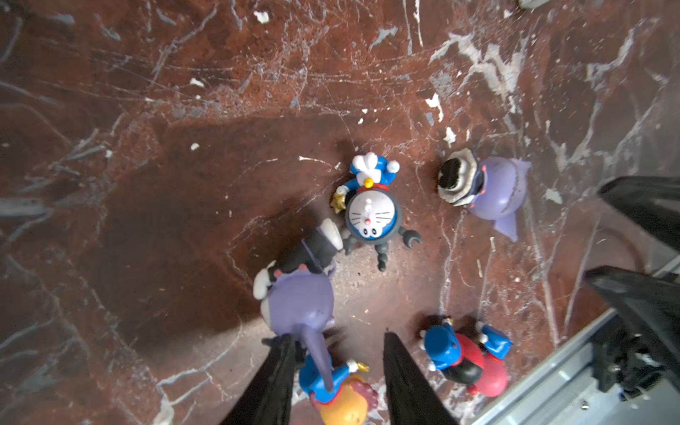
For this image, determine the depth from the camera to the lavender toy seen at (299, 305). 0.099 m
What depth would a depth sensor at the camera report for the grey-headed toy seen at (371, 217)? 0.116 m
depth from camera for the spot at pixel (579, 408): 0.270 m
